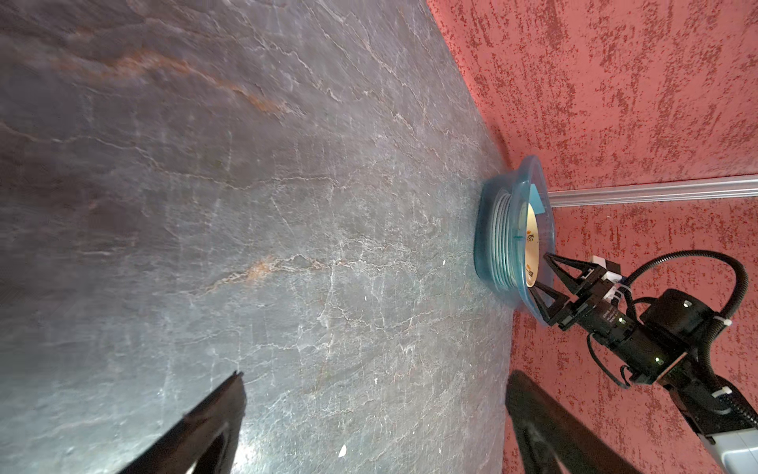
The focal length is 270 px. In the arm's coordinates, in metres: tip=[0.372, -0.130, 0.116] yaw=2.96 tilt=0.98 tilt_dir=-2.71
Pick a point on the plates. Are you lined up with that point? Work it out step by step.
Plates: pixel (500, 241)
Spot straight below the gripper: (236, 329)
Offset right in the picture ≈ 0.397 m
Offset up in the picture ≈ 0.052 m
Picture right, in the arm's axes = (cos(yaw), sin(yaw)) = (cos(2.96), sin(2.96)) = (-0.984, 0.181)
Picture up, in the arm's axes = (-sin(yaw), cos(yaw)) = (-0.181, -0.984)
Move = offset right × picture right + offset up × picture up = 0.397 × (-0.984, 0.181) + 0.052 × (-0.181, -0.984) = (-0.400, 0.021) m
Goal = tip + move = (0.372, -0.130) + (-0.400, 0.021) = (-0.028, -0.109) m
Distance to move = √((-0.400)² + 0.021²) = 0.401 m
Lined up (within 0.02 m)? 0.401 ≥ 0.02, so no
